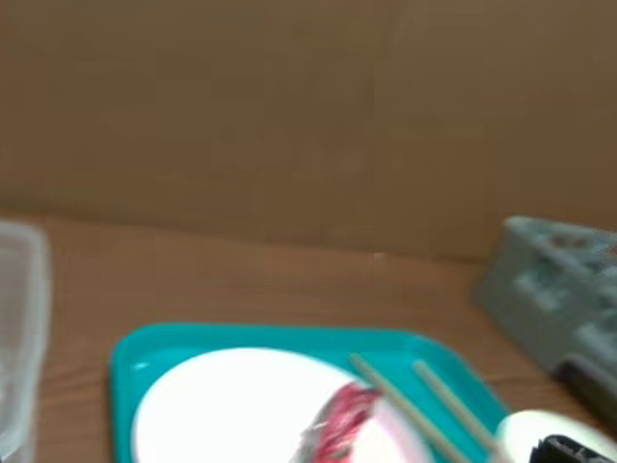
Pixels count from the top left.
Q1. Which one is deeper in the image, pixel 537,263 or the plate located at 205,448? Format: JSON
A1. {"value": "pixel 537,263"}

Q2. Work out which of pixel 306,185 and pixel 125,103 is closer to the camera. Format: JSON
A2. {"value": "pixel 125,103"}

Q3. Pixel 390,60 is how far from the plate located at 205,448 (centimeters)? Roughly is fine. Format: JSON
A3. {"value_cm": 46}

